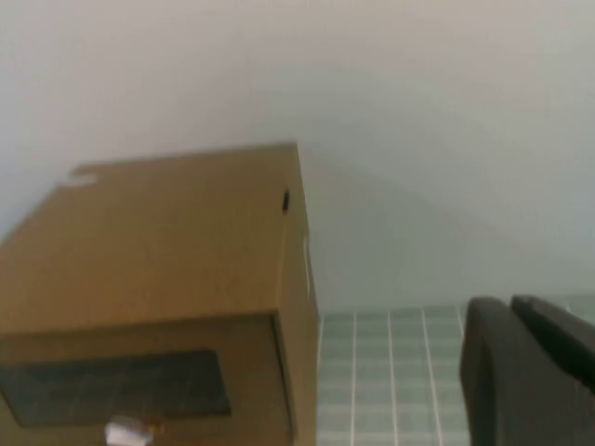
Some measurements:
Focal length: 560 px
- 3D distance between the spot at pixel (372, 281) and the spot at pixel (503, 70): 0.284 m
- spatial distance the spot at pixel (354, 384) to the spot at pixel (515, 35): 0.392 m
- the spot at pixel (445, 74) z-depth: 0.569 m
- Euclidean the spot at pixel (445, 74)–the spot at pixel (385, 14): 0.086 m
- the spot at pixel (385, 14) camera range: 0.546 m
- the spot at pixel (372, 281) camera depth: 0.700 m
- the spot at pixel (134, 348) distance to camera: 0.419 m
